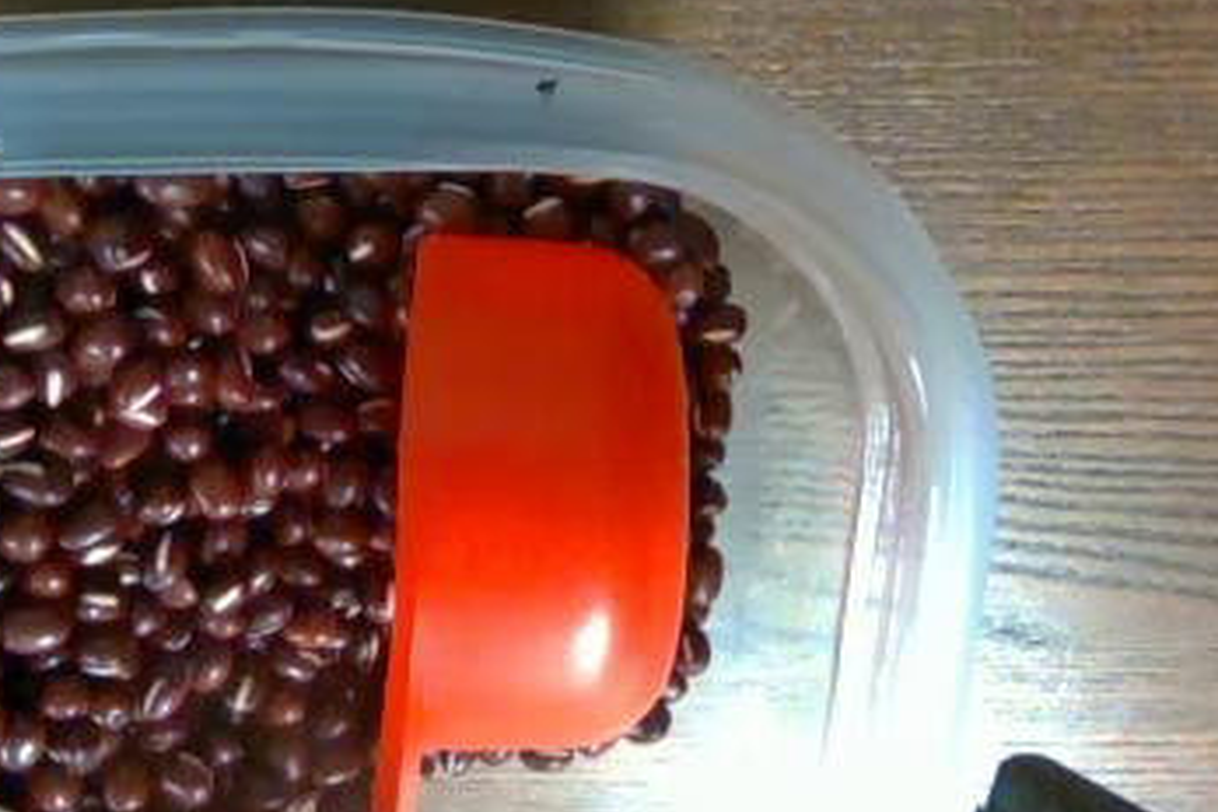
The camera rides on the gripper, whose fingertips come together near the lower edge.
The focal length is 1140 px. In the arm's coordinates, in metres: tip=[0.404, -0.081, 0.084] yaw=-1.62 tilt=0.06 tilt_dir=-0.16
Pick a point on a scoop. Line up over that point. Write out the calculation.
Scoop: at (540, 435)
Spot straight below the gripper: (439, 674)
Error right in the picture ≈ 0.009 m
Error up in the picture ≈ 0.022 m
Picture right, in the arm's axes = (cos(yaw), sin(yaw)) = (cos(-1.62), sin(-1.62)) = (-0.049, -0.999)
Picture up, in the arm's axes = (-sin(yaw), cos(yaw)) = (0.999, -0.049)
Move = error right × picture right + error up × picture up = 0.009 × (-0.049, -0.999) + 0.022 × (0.999, -0.049) = (0.022, -0.010) m
Goal = tip + move = (0.404, -0.081) + (0.022, -0.010) = (0.426, -0.091) m
Distance to move = √(0.022² + (-0.010)²) = 0.024 m
Lined up before moving (within 0.02 m)? 0.024 ≥ 0.02, so no
